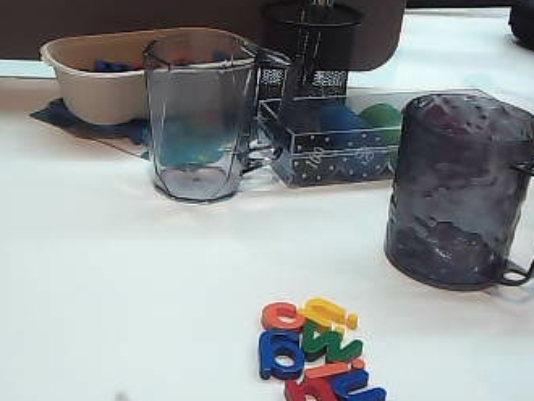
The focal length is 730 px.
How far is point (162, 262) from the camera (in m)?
0.450
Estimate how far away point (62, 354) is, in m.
0.368
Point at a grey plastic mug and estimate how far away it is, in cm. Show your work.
Pixel: (465, 191)
Edges: (472, 290), (498, 101)
Span in pixels = √((498 − 472)² + (290 − 101)²) = 191 px
Actual span ≈ 11.4 cm
Distance = focal length × actual span / span in pixels = 730 × 11.4 / 191 = 43.6 cm
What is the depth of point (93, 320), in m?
0.394
